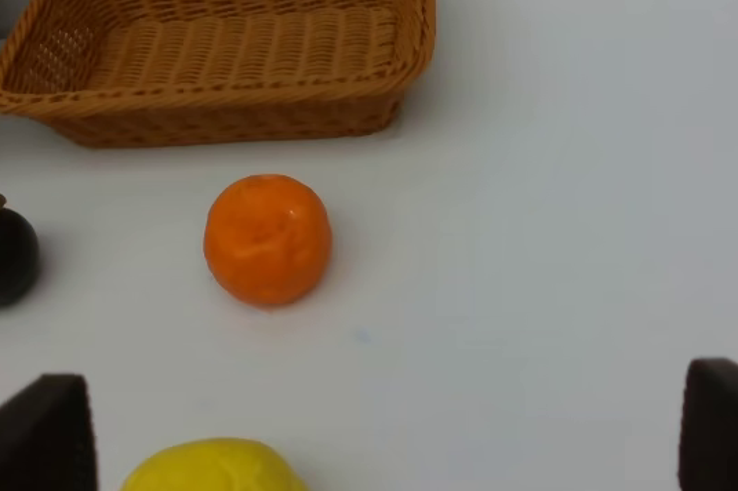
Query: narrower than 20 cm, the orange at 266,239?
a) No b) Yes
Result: b)
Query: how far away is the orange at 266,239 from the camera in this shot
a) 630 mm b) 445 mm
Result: b)
